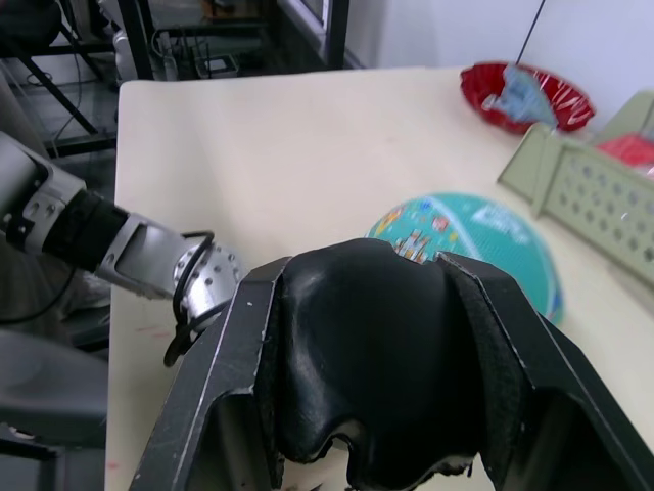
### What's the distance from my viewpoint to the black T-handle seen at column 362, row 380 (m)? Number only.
0.067

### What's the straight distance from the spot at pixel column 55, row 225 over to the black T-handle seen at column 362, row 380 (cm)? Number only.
31.4

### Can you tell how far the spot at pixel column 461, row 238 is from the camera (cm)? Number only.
27.5

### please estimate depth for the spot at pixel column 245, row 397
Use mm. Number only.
57

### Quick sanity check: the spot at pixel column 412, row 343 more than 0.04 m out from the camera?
Yes

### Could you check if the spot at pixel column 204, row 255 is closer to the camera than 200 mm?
No

